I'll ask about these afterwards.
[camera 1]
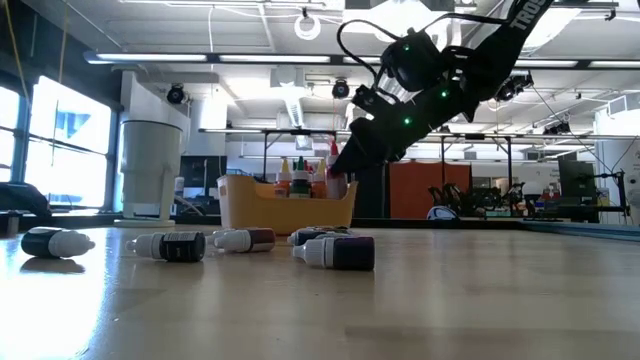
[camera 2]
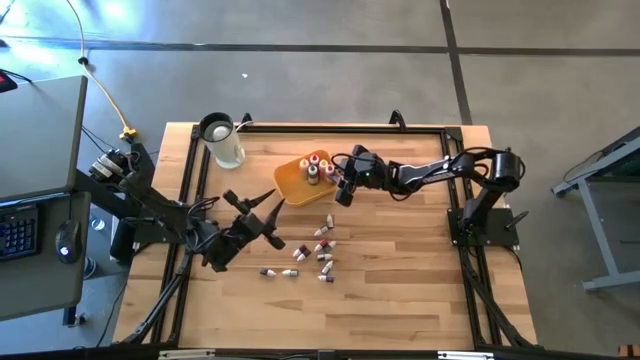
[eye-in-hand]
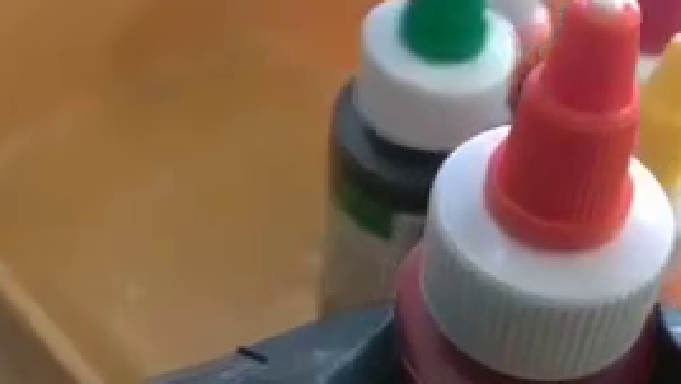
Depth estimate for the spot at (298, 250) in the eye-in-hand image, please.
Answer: approx. 0.227 metres
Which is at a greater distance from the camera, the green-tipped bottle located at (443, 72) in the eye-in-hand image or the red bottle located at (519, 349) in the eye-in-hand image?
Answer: the green-tipped bottle
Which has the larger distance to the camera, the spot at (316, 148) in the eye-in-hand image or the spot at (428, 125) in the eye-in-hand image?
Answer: the spot at (316, 148) in the eye-in-hand image
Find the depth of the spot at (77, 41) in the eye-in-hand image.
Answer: approx. 0.239 metres
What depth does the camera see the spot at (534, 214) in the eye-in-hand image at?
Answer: approx. 0.082 metres
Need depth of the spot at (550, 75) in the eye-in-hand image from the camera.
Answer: approx. 0.077 metres
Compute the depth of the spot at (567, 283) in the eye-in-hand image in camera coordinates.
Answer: approx. 0.081 metres
